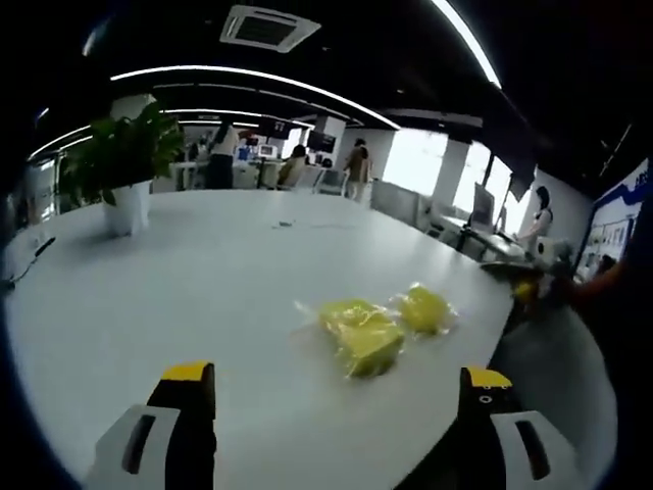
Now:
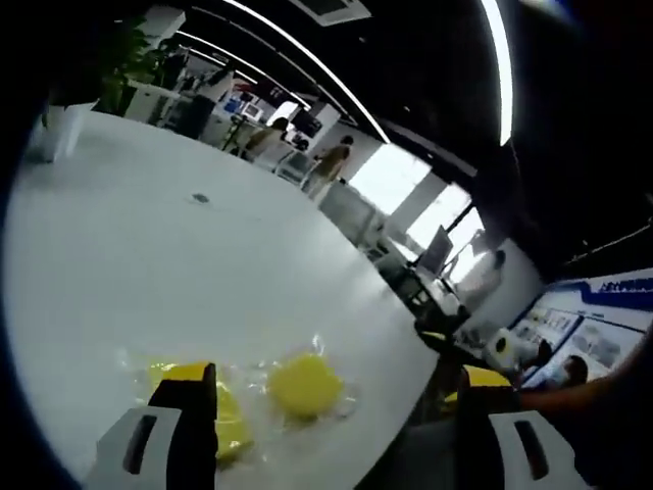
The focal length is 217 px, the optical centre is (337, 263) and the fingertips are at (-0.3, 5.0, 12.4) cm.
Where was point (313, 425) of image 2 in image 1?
[436, 333]
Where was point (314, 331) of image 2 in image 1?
[412, 282]
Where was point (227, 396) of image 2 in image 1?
[379, 314]
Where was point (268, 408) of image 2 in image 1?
[403, 325]
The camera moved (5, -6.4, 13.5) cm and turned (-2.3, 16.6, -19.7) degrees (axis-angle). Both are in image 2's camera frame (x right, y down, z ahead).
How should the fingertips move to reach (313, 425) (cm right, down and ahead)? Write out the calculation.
Match in image 1: (436, 333)
Lens distortion: too large to triangulate
Depth ≈ 20.8 cm
Right of the camera ≈ -2.9 cm
Down from the camera ≈ 19.7 cm
From the fingertips = (right, down, depth) - fingertips = (-2.9, 19.7, 20.8) - (-0.3, 5.0, 12.4) = (-2.6, 14.7, 8.4) cm
Between the fingers? no
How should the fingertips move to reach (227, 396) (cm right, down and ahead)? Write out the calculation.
Match in image 1: (379, 314)
Lens distortion: too large to triangulate
Depth ≈ 17.1 cm
Right of the camera ≈ -11.4 cm
Down from the camera ≈ 13.8 cm
From the fingertips = (right, down, depth) - fingertips = (-11.4, 13.8, 17.1) - (-0.3, 5.0, 12.4) = (-11.1, 8.8, 4.7) cm
Between the fingers? no
